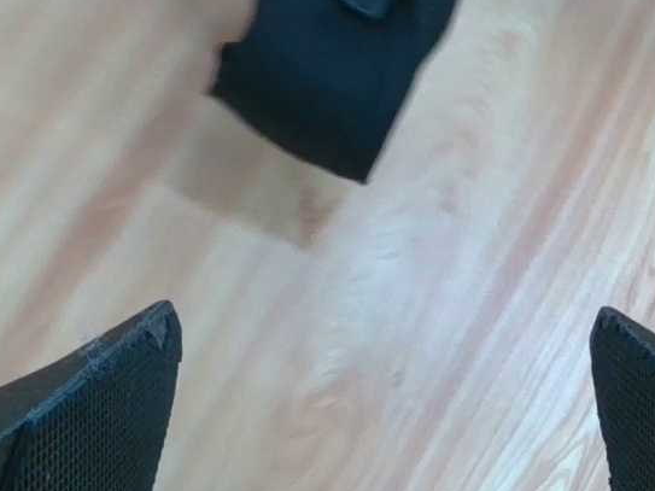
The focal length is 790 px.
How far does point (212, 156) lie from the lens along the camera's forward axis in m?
0.29

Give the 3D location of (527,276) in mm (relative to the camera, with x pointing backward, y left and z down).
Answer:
(-293, -76, 12)

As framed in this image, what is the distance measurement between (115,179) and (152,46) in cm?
5.2

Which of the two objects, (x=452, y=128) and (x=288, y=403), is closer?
(x=288, y=403)

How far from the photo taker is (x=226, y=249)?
0.28m

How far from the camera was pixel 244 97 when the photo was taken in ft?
0.78

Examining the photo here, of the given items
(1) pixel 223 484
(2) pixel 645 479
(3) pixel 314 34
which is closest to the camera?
(2) pixel 645 479

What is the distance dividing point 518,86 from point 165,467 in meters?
0.19

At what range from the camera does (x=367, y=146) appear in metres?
0.24

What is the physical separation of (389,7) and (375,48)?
0.01m

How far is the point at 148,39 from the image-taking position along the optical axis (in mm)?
295

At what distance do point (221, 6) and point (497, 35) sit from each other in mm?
109

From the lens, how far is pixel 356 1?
0.707 ft

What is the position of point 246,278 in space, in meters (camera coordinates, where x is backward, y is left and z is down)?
(-0.283, 0.028, 0.011)

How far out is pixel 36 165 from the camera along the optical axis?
11.13 inches

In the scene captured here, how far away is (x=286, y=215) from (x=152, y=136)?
56 millimetres

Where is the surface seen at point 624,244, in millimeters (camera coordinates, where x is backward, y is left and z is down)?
(-300, -117, -1)

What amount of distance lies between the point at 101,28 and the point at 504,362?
0.19 m

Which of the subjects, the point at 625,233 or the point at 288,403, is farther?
the point at 625,233

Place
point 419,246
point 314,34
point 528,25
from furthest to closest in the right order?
point 528,25, point 419,246, point 314,34

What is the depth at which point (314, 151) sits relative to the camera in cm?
24.3

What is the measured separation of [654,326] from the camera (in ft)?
0.97

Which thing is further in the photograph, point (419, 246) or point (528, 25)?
point (528, 25)
